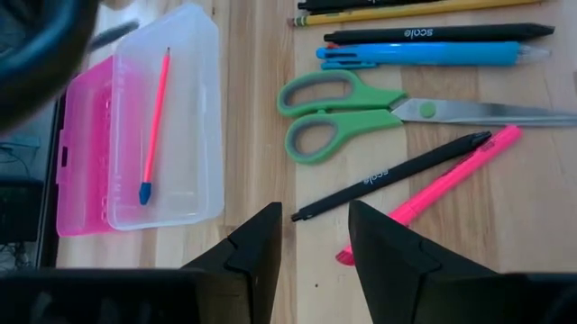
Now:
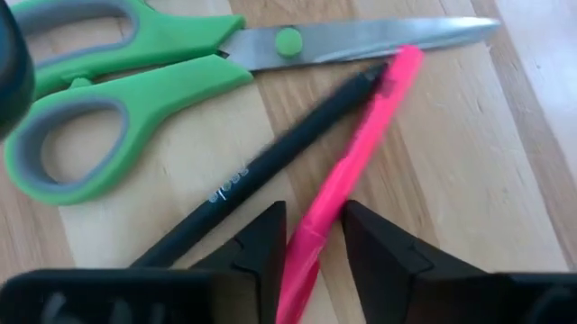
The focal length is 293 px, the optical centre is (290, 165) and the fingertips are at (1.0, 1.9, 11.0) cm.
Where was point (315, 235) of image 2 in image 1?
[411, 210]
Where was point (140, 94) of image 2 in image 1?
[345, 122]
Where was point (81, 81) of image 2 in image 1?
[321, 111]
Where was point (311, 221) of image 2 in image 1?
[412, 207]
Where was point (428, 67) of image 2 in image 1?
[526, 137]
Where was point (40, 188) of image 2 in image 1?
[293, 153]
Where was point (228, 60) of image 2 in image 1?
[391, 113]
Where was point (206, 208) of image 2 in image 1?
[360, 185]
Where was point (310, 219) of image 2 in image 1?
[412, 205]
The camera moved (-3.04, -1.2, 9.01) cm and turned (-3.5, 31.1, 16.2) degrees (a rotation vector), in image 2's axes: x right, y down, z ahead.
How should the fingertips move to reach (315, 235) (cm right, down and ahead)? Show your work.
In image 1: (411, 210)
Lens distortion: small
Without the rotation = (411, 210) rotated by (3.5, -31.1, -16.2) degrees = (252, 178)
Shift in x = 252 - 315 = -63 px
Pixels from centre = 252 - 290 = -38 px
Depth = (focal length * move right - pixels from centre * move ahead) / shift = (293 * (-3.04) - (-38) * 9.01) / (-63) = (-890.72 - (-342.38)) / (-63) = -548.34 / (-63) = 8.7 cm
Right of the camera = (x - centre x) * depth / focal length = (315 - 290) * 8.7 / 293 = 0.7 cm
Down from the camera = (y - centre y) * depth / focal length = (235 - 165) * 8.7 / 293 = 2.1 cm
From the fingertips = (right, down, depth) - fingertips = (0.7, 2.1, 8.7) - (1.0, 1.9, 11.0) = (-0.3, 0.2, -2.3) cm
Between the fingers? yes
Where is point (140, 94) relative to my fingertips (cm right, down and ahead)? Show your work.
In image 1: (345, 122)
Lens distortion: small, but there's too little parallax to triangulate reliably
Depth: about 9.6 cm
Right of the camera = (x - centre x) * depth / focal length = (140 - 290) * 9.6 / 293 = -4.9 cm
Down from the camera = (y - centre y) * depth / focal length = (94 - 165) * 9.6 / 293 = -2.3 cm
From the fingertips = (right, down, depth) - fingertips = (-4.9, -2.3, 9.6) - (1.0, 1.9, 11.0) = (-5.9, -4.2, -1.4) cm
Between the fingers? no
